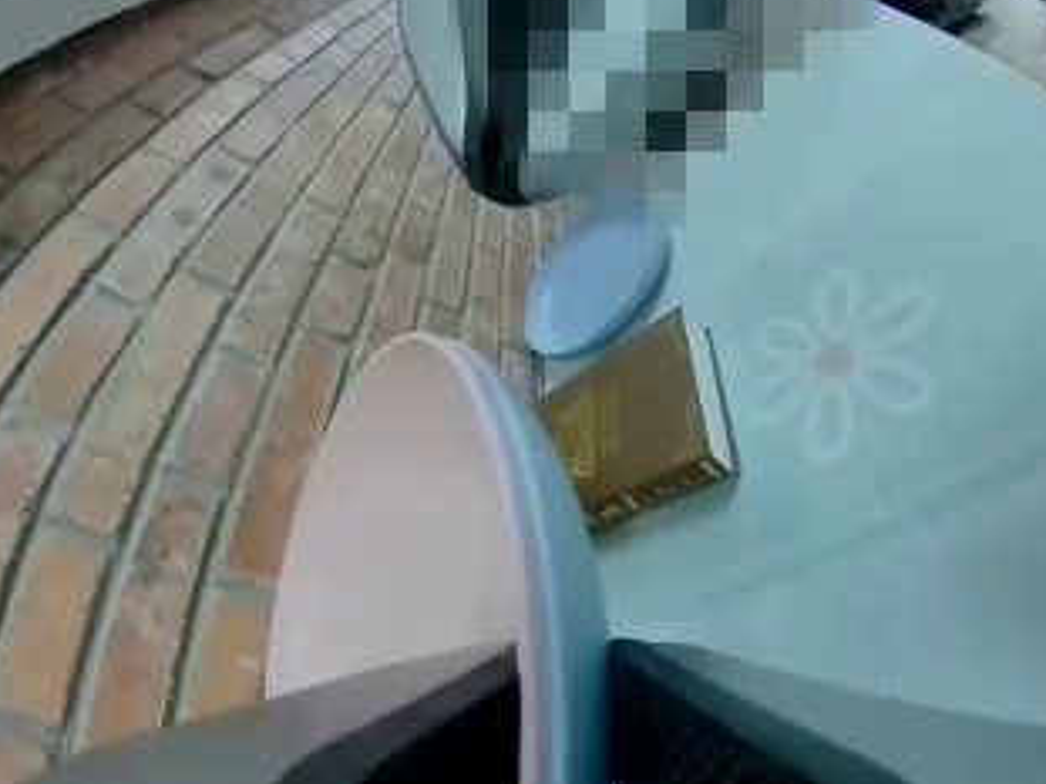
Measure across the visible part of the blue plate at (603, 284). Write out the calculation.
True span ≈ 24.6 cm
Opposite edges: (529, 348), (655, 222)
Span in pixels = √((655 − 529)² + (348 − 222)²) = 178 px
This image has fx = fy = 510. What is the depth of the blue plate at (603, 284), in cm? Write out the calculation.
Depth = focal length × true span / span in pixels = 510 × 24.6 / 178 = 70.5 cm
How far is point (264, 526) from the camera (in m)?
0.36
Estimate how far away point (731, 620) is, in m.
0.37
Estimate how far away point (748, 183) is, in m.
0.56
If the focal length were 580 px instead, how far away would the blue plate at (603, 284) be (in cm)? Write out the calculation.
Depth = focal length × true span / span in pixels = 580 × 24.6 / 178 = 80.2 cm
